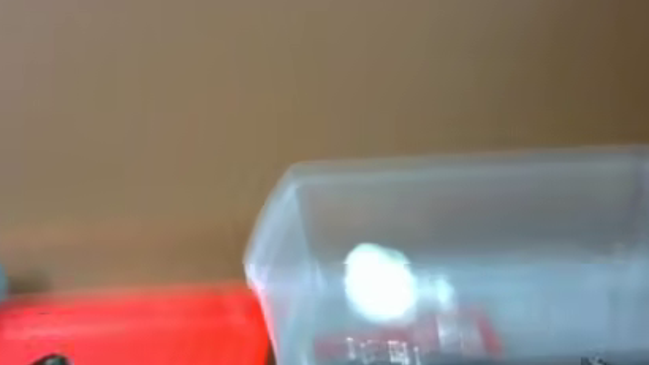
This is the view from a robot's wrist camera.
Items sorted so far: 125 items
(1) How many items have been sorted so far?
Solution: So far, 125 items have been sorted.
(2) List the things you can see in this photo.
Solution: A clear plastic container, a bright red object beside it, a white blob-like shape seen in the container, and a plain brown background.
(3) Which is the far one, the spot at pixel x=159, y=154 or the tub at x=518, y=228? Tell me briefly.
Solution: The spot at pixel x=159, y=154 is the more distant one.
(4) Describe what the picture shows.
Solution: A blurry close view shows a see-through plastic container next to something bright red, against a plain brown surface.
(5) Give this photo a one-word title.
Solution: Containers
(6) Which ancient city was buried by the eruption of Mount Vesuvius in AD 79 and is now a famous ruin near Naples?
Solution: Pompeii
